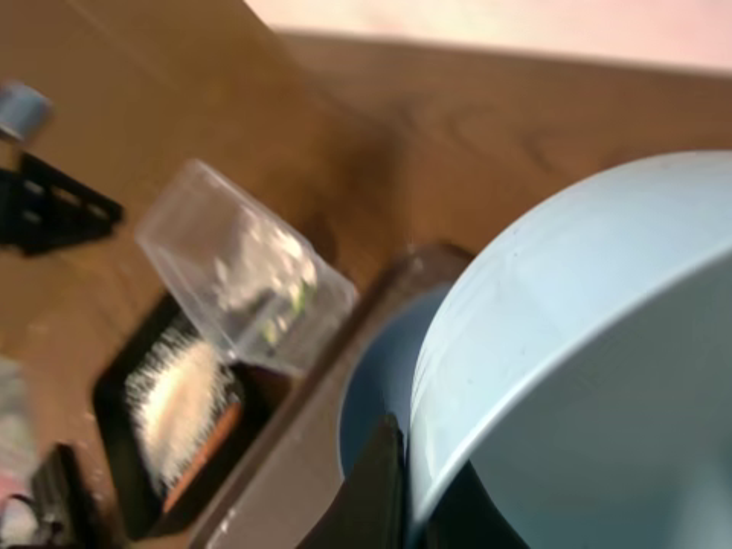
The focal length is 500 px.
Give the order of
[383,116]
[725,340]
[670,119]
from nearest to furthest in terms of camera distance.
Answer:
1. [725,340]
2. [670,119]
3. [383,116]

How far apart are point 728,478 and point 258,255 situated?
491 millimetres

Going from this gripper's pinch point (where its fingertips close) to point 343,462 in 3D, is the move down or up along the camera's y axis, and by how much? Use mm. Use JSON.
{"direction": "down", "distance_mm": 111}

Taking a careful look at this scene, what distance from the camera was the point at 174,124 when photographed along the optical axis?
97.7cm

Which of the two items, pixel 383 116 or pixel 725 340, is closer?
pixel 725 340

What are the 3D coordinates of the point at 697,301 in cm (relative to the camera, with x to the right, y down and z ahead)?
(8.3, 0.7, 11.8)

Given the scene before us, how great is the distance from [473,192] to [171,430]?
17.37 inches

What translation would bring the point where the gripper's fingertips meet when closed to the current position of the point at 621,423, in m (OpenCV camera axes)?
(0.063, 0.006, 0.034)

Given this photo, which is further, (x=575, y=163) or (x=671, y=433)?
(x=575, y=163)

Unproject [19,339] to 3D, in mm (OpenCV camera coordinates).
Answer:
(-648, 121, 964)

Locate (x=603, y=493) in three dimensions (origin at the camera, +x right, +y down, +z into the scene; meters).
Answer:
(0.064, 0.059, 0.129)

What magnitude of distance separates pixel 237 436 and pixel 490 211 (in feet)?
1.094

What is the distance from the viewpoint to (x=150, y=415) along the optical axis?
635mm

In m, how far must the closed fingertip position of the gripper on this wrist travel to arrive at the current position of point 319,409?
0.401

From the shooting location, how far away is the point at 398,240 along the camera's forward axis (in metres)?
0.524

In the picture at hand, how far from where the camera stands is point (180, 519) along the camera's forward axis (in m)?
0.503

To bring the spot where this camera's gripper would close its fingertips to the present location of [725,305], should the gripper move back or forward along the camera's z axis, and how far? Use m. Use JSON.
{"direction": "forward", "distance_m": 0.023}

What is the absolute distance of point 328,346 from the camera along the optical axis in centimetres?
49.9

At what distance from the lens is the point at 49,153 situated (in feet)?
2.903

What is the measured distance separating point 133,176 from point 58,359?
356 millimetres

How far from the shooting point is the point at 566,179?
434 mm

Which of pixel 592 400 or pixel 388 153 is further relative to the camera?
pixel 388 153

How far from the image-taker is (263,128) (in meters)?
0.812

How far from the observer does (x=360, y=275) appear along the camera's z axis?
534 mm

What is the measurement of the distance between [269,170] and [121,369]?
34.5 cm

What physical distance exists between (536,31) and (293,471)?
0.496 metres

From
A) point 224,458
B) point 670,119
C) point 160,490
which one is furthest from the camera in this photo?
point 160,490
